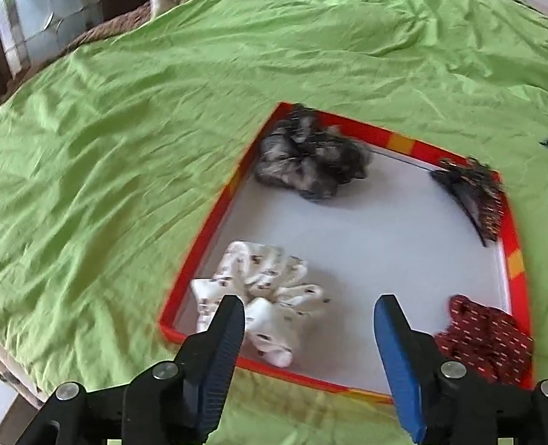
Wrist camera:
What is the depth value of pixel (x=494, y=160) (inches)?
14.9 inches
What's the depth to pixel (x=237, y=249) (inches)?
9.2 inches
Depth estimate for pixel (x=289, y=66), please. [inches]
17.9 inches
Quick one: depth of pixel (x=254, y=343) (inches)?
7.4 inches
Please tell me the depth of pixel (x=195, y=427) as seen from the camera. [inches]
2.6 inches
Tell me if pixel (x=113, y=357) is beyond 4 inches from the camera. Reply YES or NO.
YES
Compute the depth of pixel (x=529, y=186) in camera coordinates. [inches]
13.9 inches
